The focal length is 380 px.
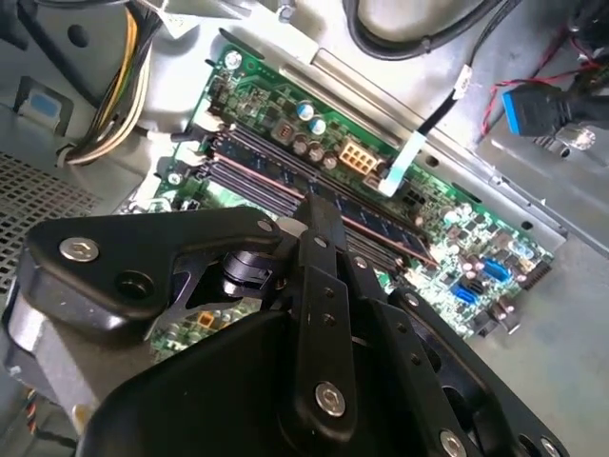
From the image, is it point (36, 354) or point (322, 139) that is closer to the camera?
point (36, 354)

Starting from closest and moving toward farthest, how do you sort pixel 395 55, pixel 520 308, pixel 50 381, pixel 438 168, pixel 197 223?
1. pixel 50 381
2. pixel 197 223
3. pixel 395 55
4. pixel 438 168
5. pixel 520 308

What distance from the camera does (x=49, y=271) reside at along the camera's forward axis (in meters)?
0.063

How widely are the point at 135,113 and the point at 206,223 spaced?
12.9cm

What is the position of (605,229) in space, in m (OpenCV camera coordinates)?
(0.108, 0.001, 0.134)

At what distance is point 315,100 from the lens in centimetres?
19.5

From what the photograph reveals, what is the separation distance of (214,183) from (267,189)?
31 millimetres

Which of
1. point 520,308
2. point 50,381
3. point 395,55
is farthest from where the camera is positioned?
point 520,308

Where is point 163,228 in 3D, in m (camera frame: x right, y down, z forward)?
(-0.033, 0.000, 0.087)

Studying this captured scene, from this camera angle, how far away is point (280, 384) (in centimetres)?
6.8

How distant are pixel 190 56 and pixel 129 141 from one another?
59mm

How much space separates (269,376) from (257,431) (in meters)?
0.012

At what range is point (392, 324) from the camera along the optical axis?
90 mm

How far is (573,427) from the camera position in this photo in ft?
0.658

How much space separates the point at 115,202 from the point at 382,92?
153 mm

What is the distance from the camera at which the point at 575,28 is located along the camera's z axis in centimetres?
17.7

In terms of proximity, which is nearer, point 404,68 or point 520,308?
point 404,68

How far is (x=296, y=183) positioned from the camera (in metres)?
0.185

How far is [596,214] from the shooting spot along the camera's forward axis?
139mm

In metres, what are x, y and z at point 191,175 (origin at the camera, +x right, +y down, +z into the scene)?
(-0.058, -0.027, 0.196)

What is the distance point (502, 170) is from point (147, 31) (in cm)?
19.0

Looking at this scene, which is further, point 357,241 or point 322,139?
point 357,241

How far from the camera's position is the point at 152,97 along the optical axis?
0.200 metres
